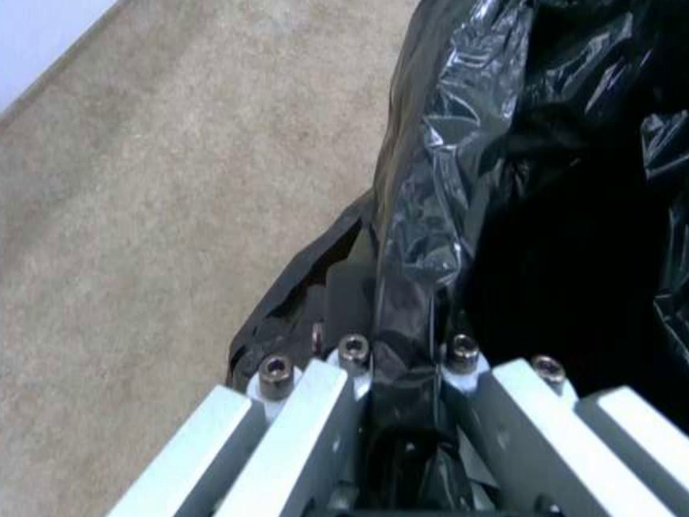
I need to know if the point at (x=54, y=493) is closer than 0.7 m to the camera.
Yes.
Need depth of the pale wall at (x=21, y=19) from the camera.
I'd say 49.8 cm.
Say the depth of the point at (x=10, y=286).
Somewhere near 44.8 cm.
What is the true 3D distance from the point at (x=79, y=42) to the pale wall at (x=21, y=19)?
Around 9.2 cm, point to point.
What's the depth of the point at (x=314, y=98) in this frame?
Around 62.5 cm.
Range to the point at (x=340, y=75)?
I'd estimate 65.2 cm.
